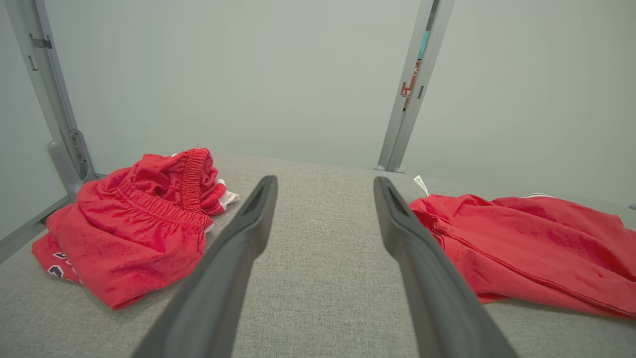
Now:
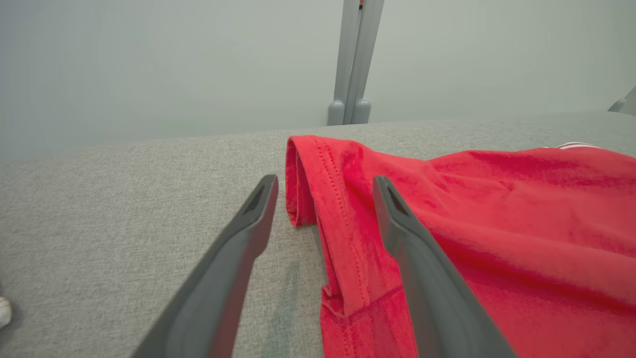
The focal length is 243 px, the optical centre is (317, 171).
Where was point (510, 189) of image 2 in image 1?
[483, 209]
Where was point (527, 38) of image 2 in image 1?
[528, 143]
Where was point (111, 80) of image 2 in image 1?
[237, 129]
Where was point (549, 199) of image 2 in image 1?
[507, 217]
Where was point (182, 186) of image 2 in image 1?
[302, 178]
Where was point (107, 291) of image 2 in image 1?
[277, 205]
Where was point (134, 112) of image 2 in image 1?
[241, 152]
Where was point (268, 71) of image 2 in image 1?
[335, 140]
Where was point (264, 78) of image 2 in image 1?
[332, 144]
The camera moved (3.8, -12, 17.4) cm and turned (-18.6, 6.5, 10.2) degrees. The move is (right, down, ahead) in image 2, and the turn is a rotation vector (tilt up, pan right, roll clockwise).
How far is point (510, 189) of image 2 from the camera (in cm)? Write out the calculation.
Match in image 1: (483, 209)
Lens distortion: small
With the camera's turn undone = (483, 209) rotated by (18.6, -6.5, -10.2) degrees = (445, 103)
Disparity in y = 103 - 189 = -86 px
Pixels from centre = 103 - 171 = -68 px
Depth = (focal length * move down - pixels from centre * move ahead) / disparity = (243 * (-12) - (-68) * 17.4) / (-86) = (-2916 - (-1183.2)) / (-86) = -1732.8 / (-86) = 20.1 cm
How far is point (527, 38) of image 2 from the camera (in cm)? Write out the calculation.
Match in image 1: (528, 143)
Lens distortion: too large to triangulate
Depth ~ 53.5 cm
